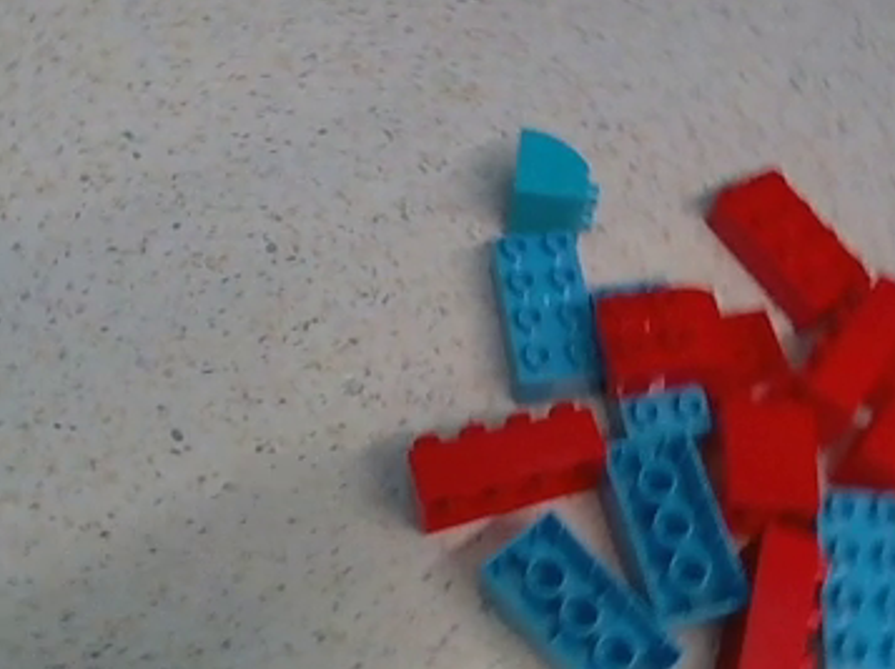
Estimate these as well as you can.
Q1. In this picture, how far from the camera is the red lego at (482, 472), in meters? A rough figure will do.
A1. Estimated at 0.32 m.

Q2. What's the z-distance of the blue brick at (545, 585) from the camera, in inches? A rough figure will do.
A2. Depth: 12 in.

